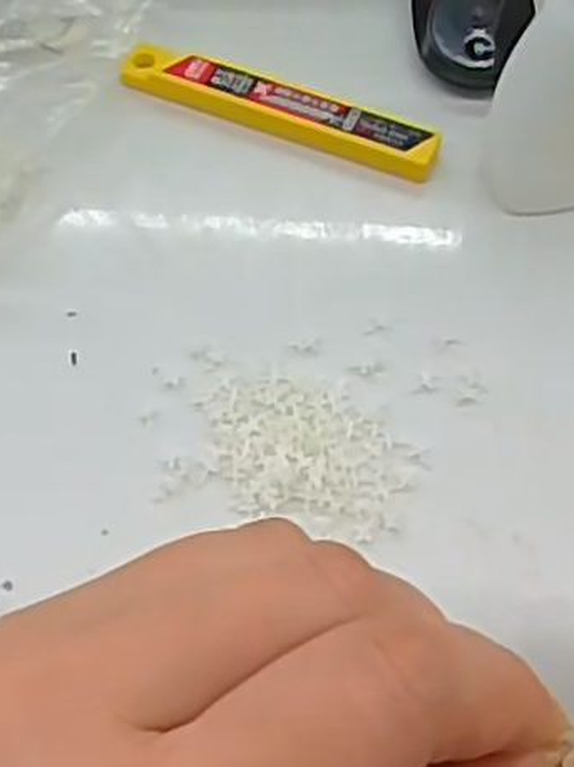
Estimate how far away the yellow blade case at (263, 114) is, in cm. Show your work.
Endpoints: (126, 56), (435, 161)
True size ≈ 10.0 cm
Apparent size = √((435 - 126)² + (161 - 56)²) = 326 px
Focal length ≈ 980 px
Depth = focal length × true size / apparent size = 980 × 10.0 / 326 = 30.1 cm
